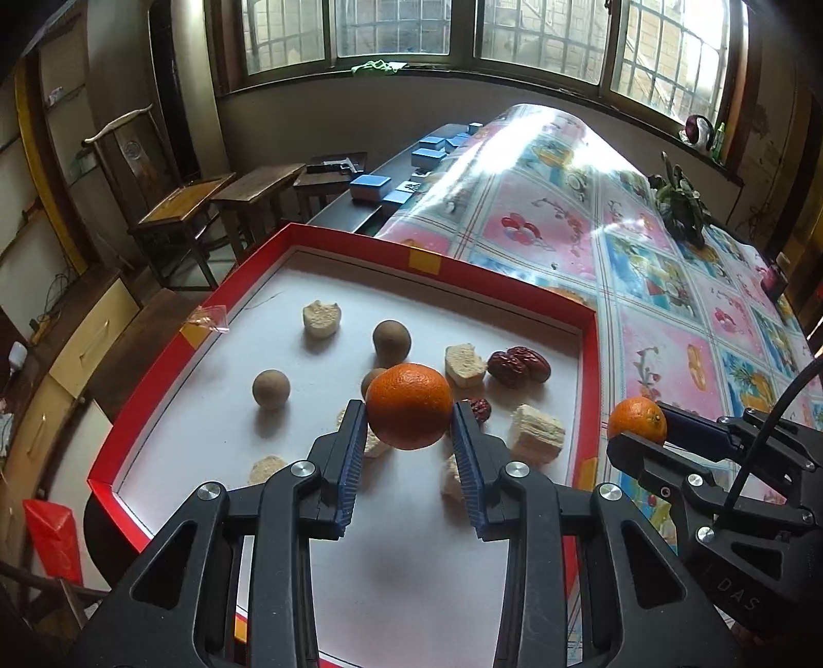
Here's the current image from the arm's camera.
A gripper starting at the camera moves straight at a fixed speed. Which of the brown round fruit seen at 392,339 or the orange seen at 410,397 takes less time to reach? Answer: the orange
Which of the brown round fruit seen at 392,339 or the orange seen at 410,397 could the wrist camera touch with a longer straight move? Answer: the brown round fruit
